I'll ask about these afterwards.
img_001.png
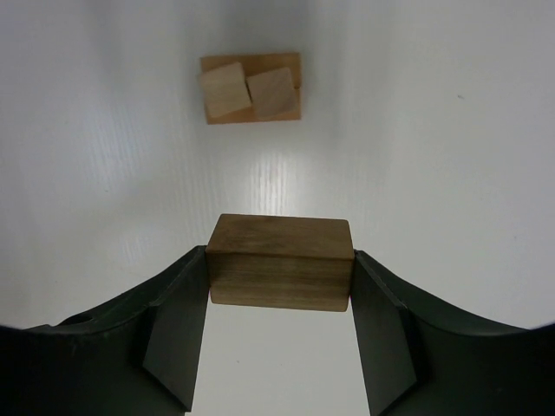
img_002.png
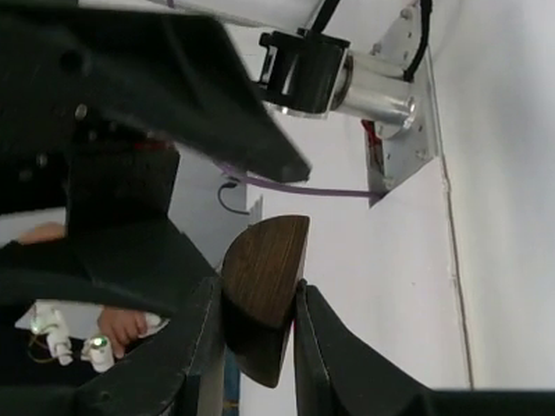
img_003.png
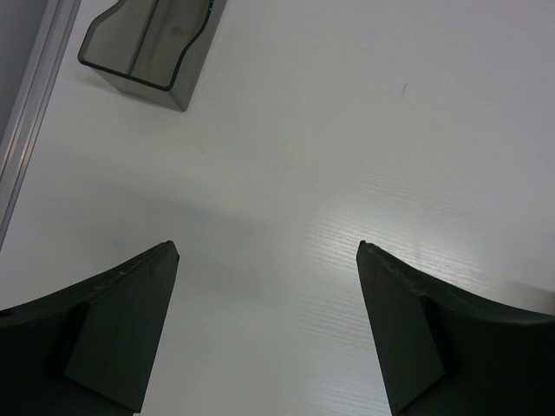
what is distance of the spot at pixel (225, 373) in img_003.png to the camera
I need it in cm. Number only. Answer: 32.0
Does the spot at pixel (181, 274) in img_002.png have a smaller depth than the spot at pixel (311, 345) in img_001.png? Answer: yes
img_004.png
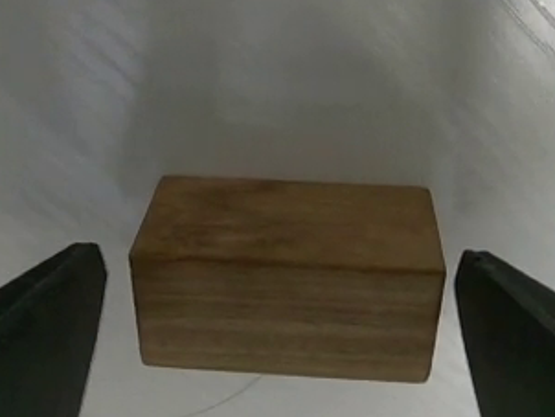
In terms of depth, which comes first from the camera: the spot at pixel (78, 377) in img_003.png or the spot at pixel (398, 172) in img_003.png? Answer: spot at pixel (78, 377) in img_003.png
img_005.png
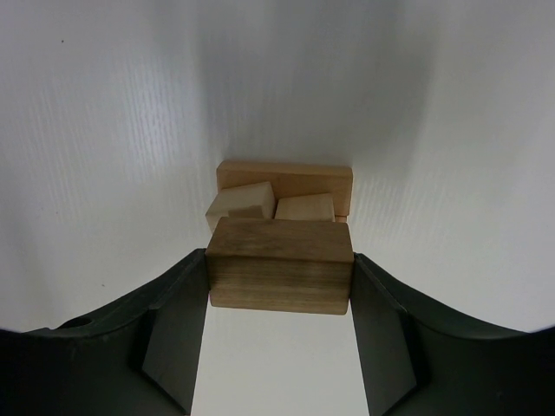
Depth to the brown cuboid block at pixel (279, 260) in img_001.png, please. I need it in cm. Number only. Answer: 13.5
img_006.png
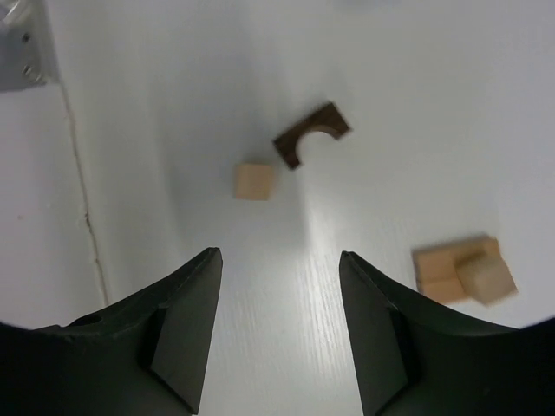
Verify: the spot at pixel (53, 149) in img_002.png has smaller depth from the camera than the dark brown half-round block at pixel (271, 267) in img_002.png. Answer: no
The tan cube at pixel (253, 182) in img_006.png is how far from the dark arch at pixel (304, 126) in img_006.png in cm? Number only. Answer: 6.5
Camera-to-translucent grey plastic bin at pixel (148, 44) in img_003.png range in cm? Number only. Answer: 33.5
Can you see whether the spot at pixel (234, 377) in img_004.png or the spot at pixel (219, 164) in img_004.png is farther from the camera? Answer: spot at pixel (234, 377) in img_004.png
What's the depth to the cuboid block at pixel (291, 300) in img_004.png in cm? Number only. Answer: 13.7
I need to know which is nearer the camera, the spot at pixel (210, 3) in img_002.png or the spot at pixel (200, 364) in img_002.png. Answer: spot at pixel (200, 364) in img_002.png
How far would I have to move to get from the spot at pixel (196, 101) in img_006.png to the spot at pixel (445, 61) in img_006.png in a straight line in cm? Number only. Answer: 23.1
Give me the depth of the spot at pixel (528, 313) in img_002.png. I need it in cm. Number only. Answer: 38.8
